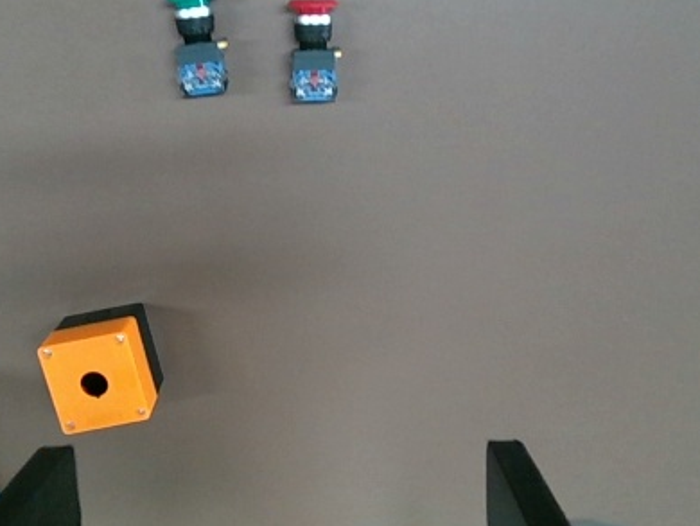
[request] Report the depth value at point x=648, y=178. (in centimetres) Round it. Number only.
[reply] 59
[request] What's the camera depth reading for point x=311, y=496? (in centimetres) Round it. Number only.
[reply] 67
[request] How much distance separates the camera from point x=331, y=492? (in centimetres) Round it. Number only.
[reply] 67
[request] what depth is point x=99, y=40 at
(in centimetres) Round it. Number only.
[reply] 53
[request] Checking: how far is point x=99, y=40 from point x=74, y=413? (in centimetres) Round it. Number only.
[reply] 30
